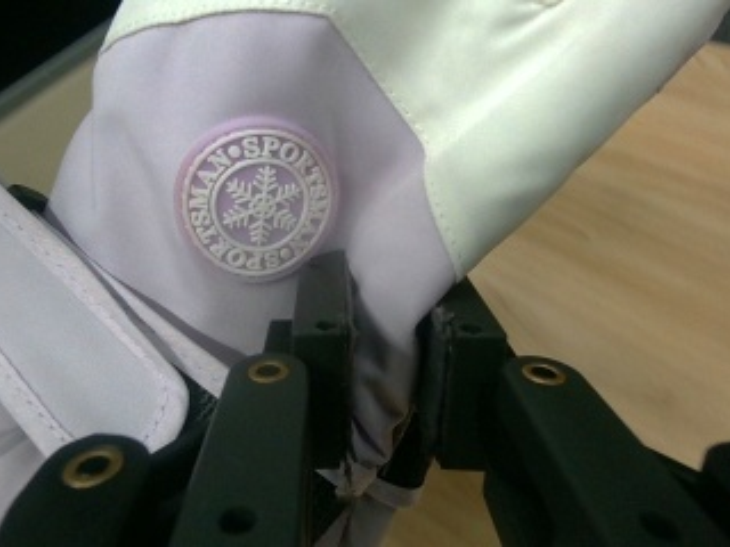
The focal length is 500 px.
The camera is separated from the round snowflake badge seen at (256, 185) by 8.5 centimetres.
